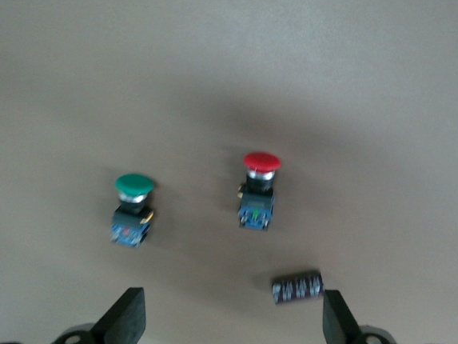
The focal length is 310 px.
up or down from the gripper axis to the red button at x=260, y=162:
up
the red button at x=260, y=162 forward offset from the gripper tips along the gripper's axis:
0.16 m
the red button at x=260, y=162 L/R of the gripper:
right
